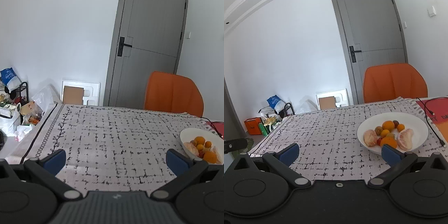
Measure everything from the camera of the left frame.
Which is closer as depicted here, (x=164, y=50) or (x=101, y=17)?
(x=101, y=17)

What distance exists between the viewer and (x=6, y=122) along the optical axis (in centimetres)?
140.3

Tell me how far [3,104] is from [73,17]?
1298 millimetres

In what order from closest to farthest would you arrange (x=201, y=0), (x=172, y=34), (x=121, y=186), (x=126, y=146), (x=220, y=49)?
1. (x=121, y=186)
2. (x=126, y=146)
3. (x=220, y=49)
4. (x=201, y=0)
5. (x=172, y=34)

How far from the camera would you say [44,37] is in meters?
1.540

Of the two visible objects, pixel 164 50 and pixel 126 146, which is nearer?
pixel 126 146

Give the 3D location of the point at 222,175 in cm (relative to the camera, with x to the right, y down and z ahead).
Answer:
(6.1, 3.6, 6.3)

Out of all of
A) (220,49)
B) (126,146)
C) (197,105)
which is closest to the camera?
(126,146)

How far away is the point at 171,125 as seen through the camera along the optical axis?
571 mm

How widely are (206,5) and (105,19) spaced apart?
1.186 metres

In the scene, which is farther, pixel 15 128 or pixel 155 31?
pixel 155 31

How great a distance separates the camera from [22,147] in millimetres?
339

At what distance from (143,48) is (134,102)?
2.338 feet

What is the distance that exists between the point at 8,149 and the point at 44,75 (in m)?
0.984

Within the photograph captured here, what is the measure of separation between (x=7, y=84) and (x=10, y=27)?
750 millimetres

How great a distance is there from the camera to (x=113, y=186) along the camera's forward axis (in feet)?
0.937

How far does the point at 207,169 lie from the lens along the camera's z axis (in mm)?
78

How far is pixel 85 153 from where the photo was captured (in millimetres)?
359

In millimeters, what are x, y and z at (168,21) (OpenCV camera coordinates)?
(698, -1145, 1577)

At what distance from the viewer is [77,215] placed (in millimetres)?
46

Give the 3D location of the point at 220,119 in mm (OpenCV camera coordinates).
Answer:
(927, 62, 1065)

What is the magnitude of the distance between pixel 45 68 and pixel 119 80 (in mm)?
943

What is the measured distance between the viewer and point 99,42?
1638 mm
